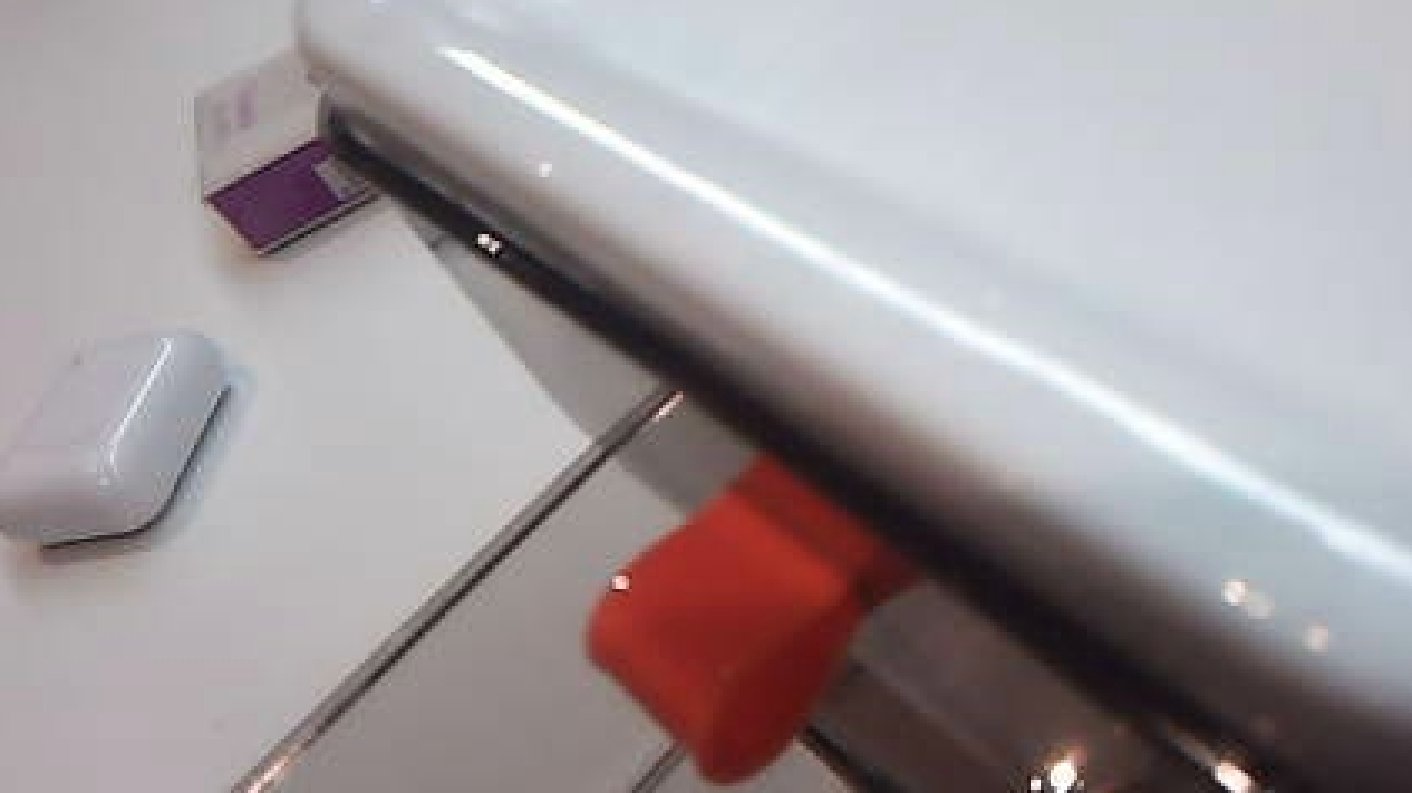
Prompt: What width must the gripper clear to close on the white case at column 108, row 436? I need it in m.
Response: roughly 0.057 metres

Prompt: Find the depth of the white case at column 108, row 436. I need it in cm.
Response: roughly 34.2 centimetres

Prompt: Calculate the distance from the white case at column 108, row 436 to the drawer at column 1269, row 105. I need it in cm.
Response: roughly 33.0 centimetres

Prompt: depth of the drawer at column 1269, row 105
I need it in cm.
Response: roughly 8.2 centimetres

